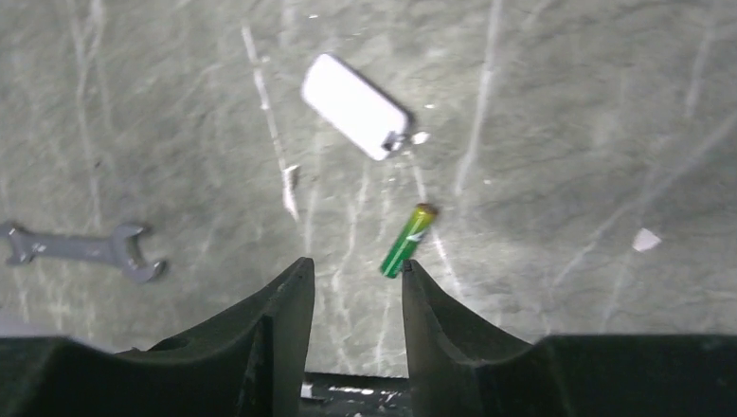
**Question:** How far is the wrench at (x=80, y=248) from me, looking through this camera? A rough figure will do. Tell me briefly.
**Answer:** Looks like 341 mm.

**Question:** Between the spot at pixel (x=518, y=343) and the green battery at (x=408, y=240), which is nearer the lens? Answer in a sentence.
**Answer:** I'd say the spot at pixel (x=518, y=343).

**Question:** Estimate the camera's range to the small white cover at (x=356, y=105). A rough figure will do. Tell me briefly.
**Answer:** About 204 mm from the camera.

